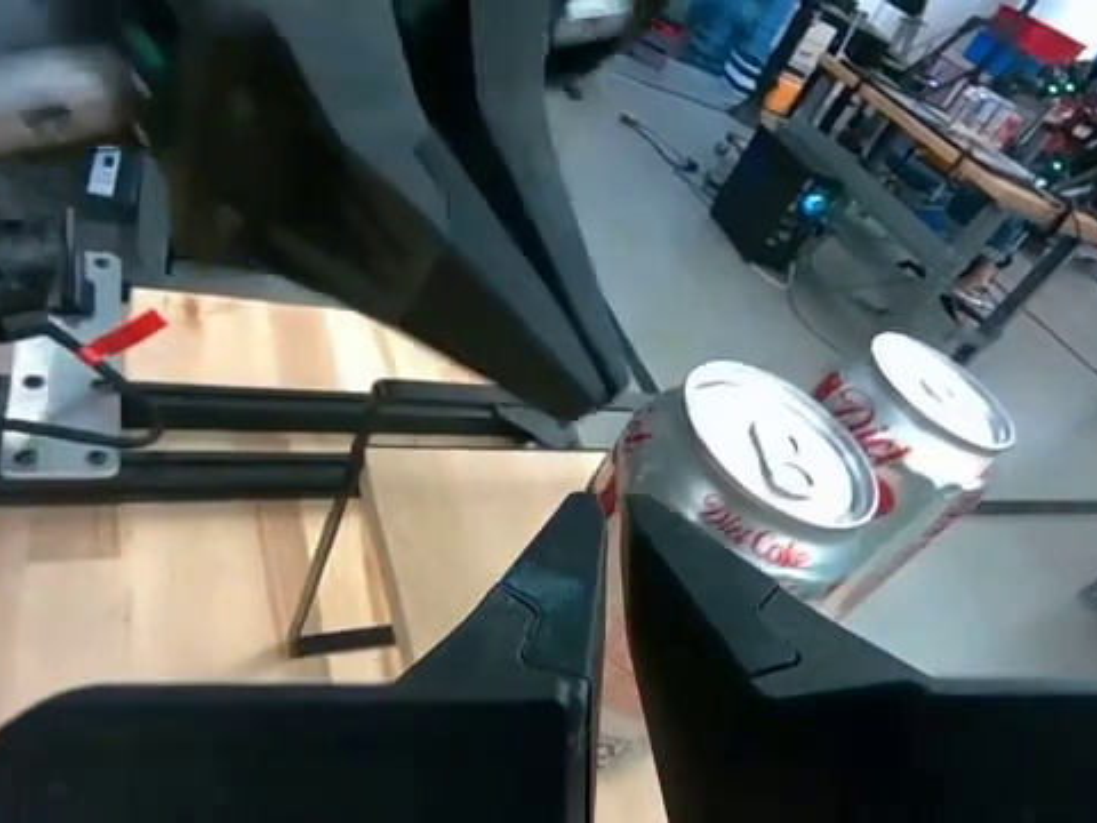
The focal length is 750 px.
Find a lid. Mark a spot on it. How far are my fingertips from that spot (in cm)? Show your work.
Where the fingertips would meet: at (627, 529), depth ≈ 10.9 cm
Lid: at (785, 453), depth ≈ 17.9 cm
Ahead = object depth − fingertip depth = 17.9 − 10.9 = 7.0 cm
Right of the fingertips ≈ 4.5 cm
Down from the fingertips ≈ -0.6 cm
Straight-line distance = √(ahead² + right² + down²) = √(7.0² + 4.5² + (-0.6)²) = 8.3 cm
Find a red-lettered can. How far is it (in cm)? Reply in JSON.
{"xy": [922, 414], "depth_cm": 22.9}
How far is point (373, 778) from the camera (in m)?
0.036
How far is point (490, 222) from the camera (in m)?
0.121
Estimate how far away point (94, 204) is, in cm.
138.6
